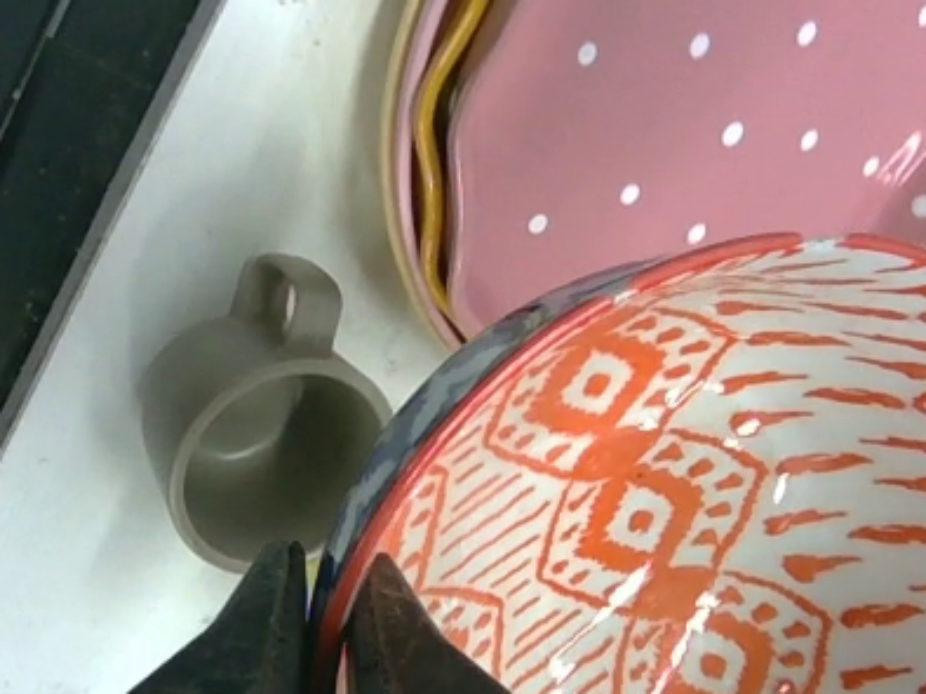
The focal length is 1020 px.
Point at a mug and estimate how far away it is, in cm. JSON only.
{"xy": [306, 410], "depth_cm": 31.6}
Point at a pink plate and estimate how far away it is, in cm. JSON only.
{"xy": [757, 57], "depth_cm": 27.5}
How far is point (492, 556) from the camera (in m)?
0.170
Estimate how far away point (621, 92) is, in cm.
26.4
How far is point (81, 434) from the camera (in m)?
0.306
